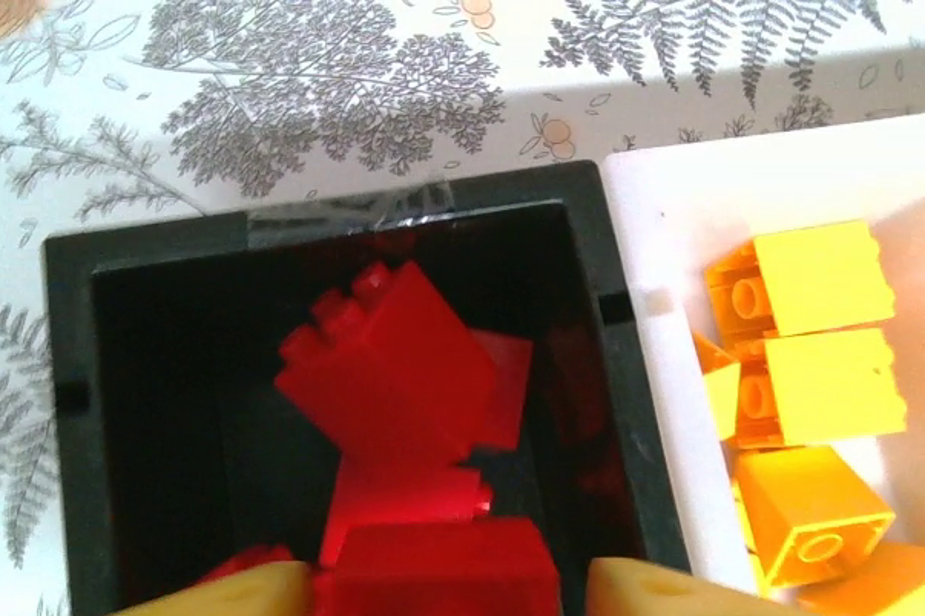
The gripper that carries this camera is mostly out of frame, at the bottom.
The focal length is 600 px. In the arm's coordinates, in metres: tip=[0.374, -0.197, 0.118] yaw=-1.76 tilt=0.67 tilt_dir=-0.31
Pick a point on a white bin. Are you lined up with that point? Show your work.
White bin: at (687, 203)
Spot straight below the gripper: (450, 587)
Gap right in the image ≈ 0.061 m
Gap up in the image ≈ 0.081 m
Image right, in the arm's axes = (cos(yaw), sin(yaw)) = (cos(-1.76), sin(-1.76)) = (-0.188, -0.982)
Image up, in the arm's axes = (-sin(yaw), cos(yaw)) = (0.982, -0.188)
Move = gap right × image right + gap up × image up = 0.061 × (-0.188, -0.982) + 0.081 × (0.982, -0.188) = (0.068, -0.075) m
Goal = tip + move = (0.374, -0.197) + (0.068, -0.075) = (0.442, -0.272) m
Length of the move = √(0.068² + (-0.075)²) = 0.101 m
Lined up (within 0.02 m)? 0.101 ≥ 0.02, so no
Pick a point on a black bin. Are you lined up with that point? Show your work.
Black bin: at (194, 466)
Spot straight below the gripper: (450, 587)
Gap right in the image ≈ -0.062 m
Gap up in the image ≈ 0.023 m
Image right, in the arm's axes = (cos(yaw), sin(yaw)) = (cos(-1.76), sin(-1.76)) = (-0.188, -0.982)
Image up, in the arm's axes = (-sin(yaw), cos(yaw)) = (0.982, -0.188)
Move = gap right × image right + gap up × image up = -0.062 × (-0.188, -0.982) + 0.023 × (0.982, -0.188) = (0.034, 0.057) m
Goal = tip + move = (0.374, -0.197) + (0.034, 0.057) = (0.408, -0.140) m
Length of the move = √(0.034² + 0.057²) = 0.066 m
Lined up (within 0.02 m)? 0.066 ≥ 0.02, so no
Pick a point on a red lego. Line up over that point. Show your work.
Red lego: at (391, 376)
Spot straight below the gripper: (450, 587)
Gap right in the image ≈ -0.010 m
Gap up in the image ≈ 0.040 m
Image right, in the arm's axes = (cos(yaw), sin(yaw)) = (cos(-1.76), sin(-1.76)) = (-0.188, -0.982)
Image up, in the arm's axes = (-sin(yaw), cos(yaw)) = (0.982, -0.188)
Move = gap right × image right + gap up × image up = -0.010 × (-0.188, -0.982) + 0.040 × (0.982, -0.188) = (0.041, 0.002) m
Goal = tip + move = (0.374, -0.197) + (0.041, 0.002) = (0.415, -0.195) m
Length of the move = √(0.041² + 0.002²) = 0.041 m
Lined up before moving (within 0.02 m)? 0.041 ≥ 0.02, so no
